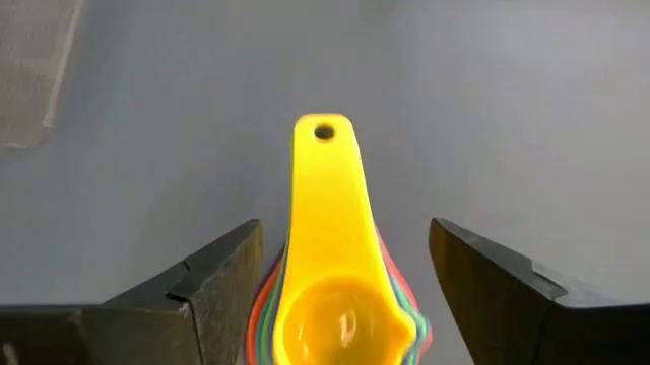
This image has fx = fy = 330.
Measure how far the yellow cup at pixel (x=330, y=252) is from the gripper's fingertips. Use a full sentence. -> The yellow cup at pixel (x=330, y=252) is located 2.3 centimetres from the end effector's fingertips.
